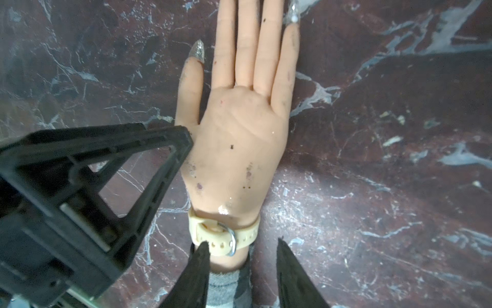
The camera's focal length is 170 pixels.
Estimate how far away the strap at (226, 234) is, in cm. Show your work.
Real size: about 5.0 cm
Opposite edges: (189, 230), (255, 238)
Apparent size = sqrt((255 - 189)^2 + (238 - 230)^2) = 66 px
Distance from the camera = focal length * real size / apparent size = 170 * 5.0 / 66 = 12.9 cm
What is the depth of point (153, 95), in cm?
18.4
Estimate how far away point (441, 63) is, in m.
0.105
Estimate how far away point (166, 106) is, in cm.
18.0
